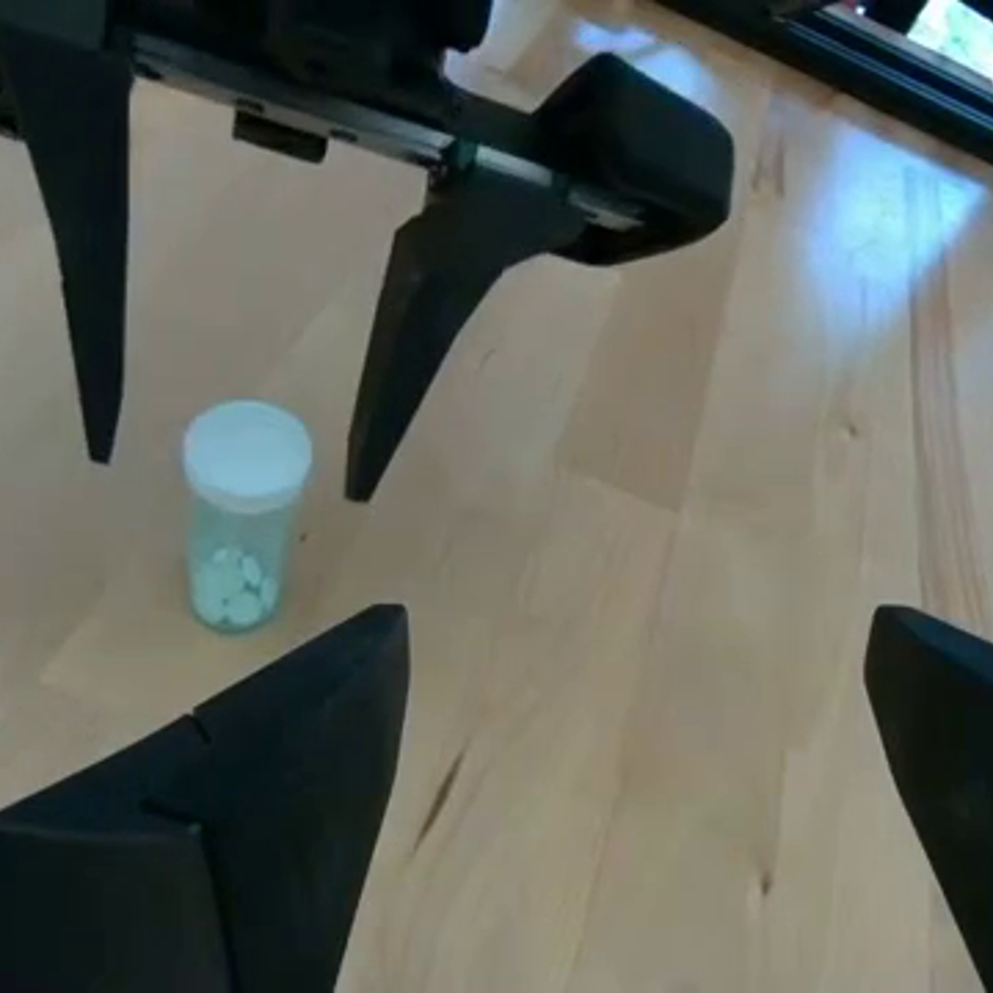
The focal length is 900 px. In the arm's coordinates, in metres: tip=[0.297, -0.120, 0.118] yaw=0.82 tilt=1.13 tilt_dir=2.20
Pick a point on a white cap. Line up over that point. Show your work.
White cap: at (249, 445)
Going straight down, the gripper lands at: (388, 948)
Offset right in the image ≈ -0.055 m
Offset up in the image ≈ 0.077 m
Image right, in the arm's axes = (cos(yaw), sin(yaw)) = (cos(0.82), sin(0.82)) = (0.682, 0.731)
Image up, in the arm's axes = (-sin(yaw), cos(yaw)) = (-0.731, 0.682)
Move = offset right × image right + offset up × image up = -0.055 × (0.682, 0.731) + 0.077 × (-0.731, 0.682) = (-0.094, 0.012) m
New position = tip + move = (0.297, -0.120) + (-0.094, 0.012) = (0.203, -0.108) m
Distance to move = √((-0.094)² + 0.012²) = 0.095 m
Already lined up (within 0.02 m)? 0.095 ≥ 0.02, so no
